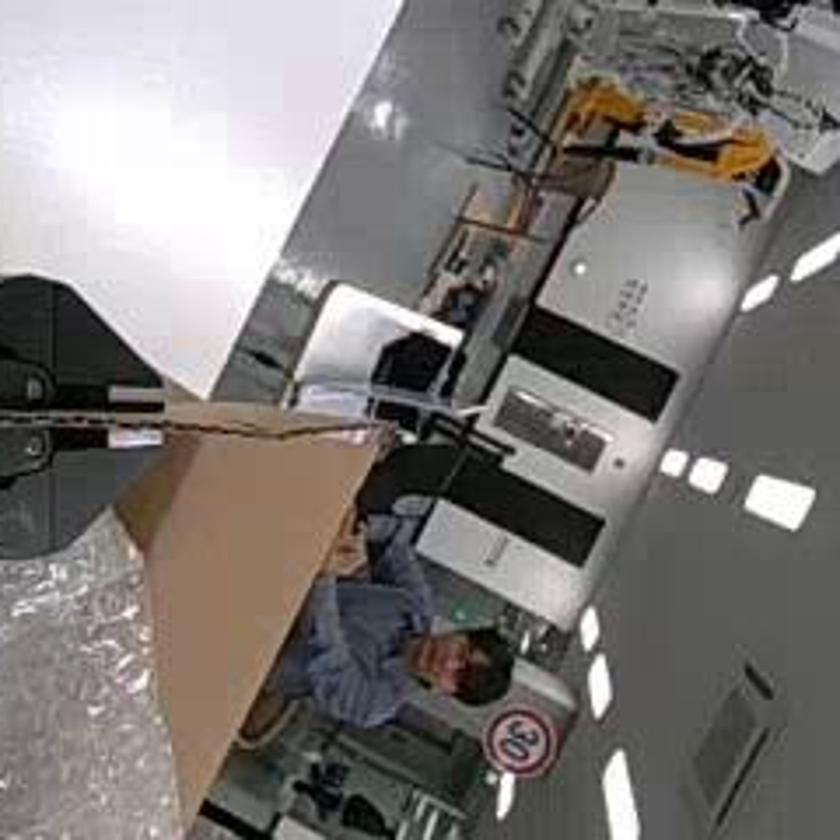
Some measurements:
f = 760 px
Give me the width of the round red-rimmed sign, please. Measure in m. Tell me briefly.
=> Maybe 0.44 m.
